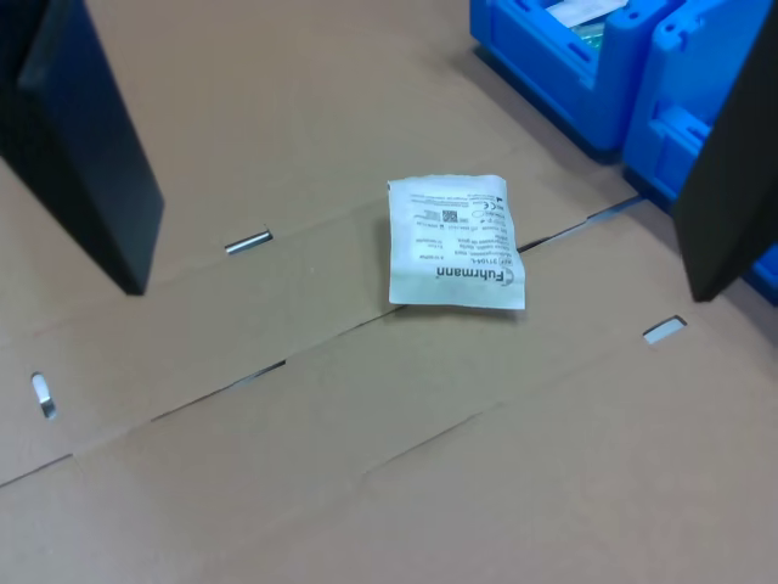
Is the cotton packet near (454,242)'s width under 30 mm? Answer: No
